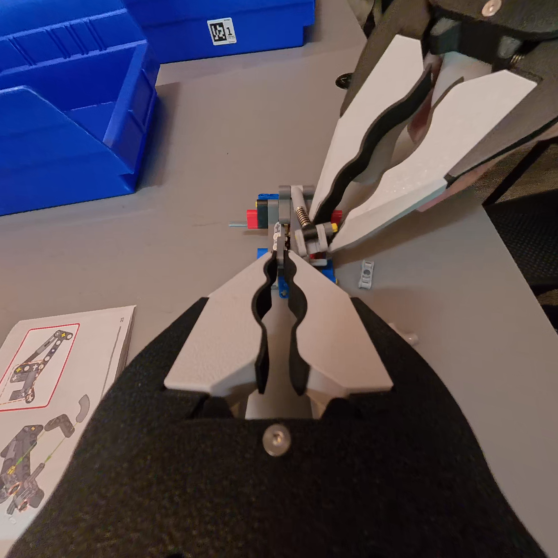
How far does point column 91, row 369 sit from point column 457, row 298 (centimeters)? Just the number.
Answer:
26.0
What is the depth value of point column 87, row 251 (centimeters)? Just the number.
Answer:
22.0
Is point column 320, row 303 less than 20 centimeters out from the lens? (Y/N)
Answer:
Y
